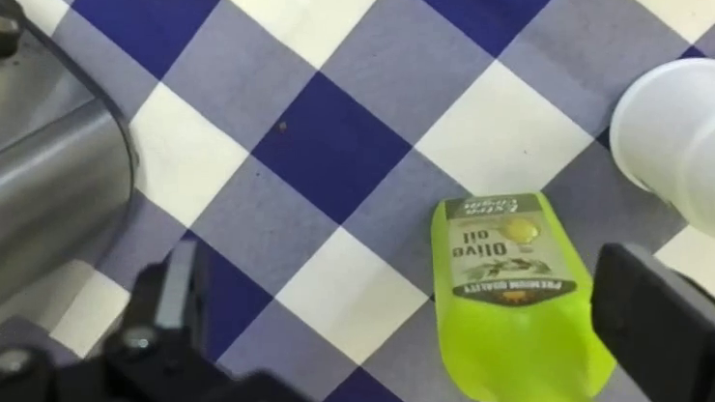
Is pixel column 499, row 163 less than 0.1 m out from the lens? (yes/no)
No.

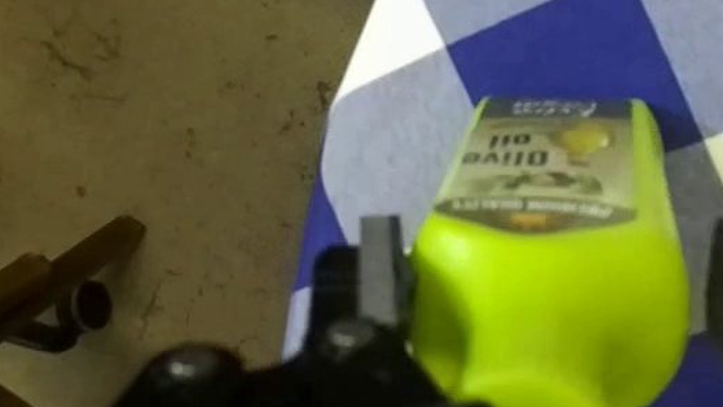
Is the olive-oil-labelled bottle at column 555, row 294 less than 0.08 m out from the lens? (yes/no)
No.

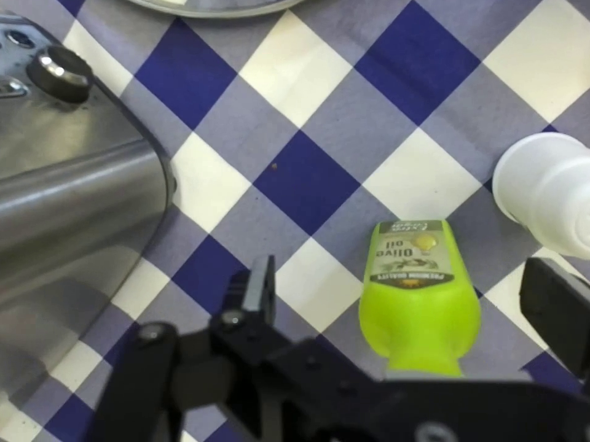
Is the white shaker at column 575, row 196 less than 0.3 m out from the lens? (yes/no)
Yes.

